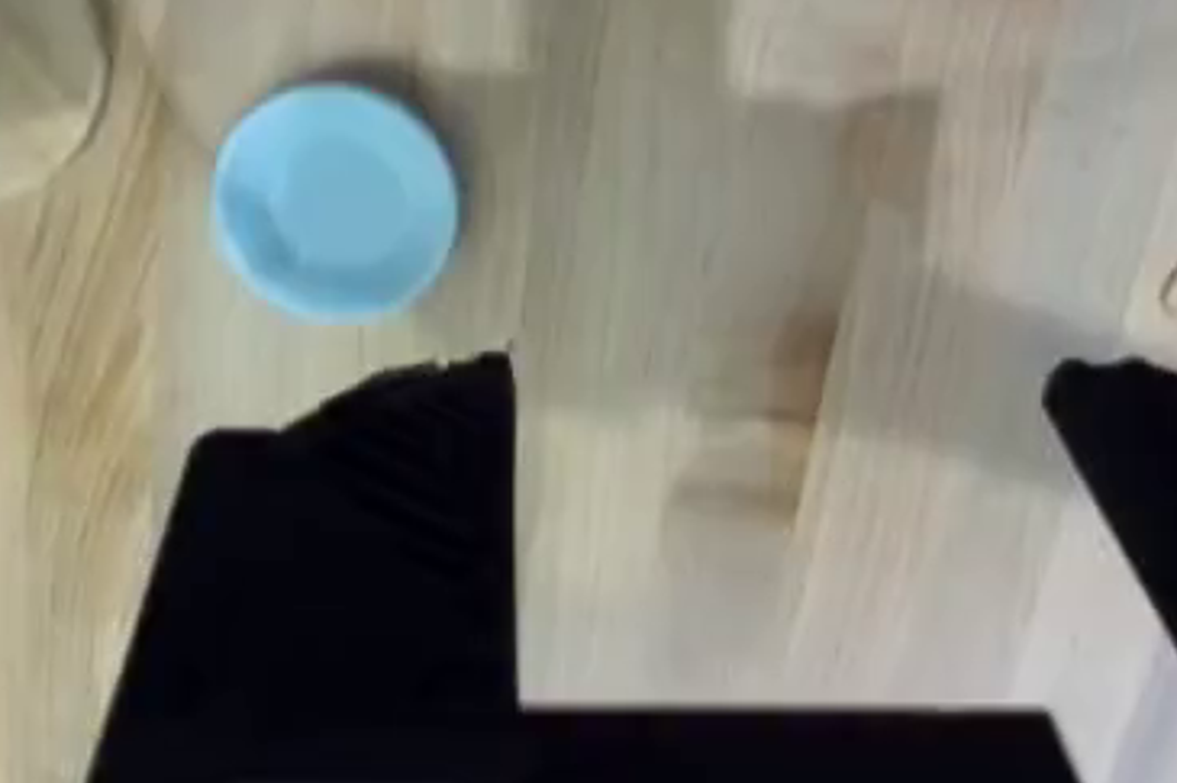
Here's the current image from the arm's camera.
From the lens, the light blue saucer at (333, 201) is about 384 millimeters away.
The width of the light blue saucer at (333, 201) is 79 millimeters.
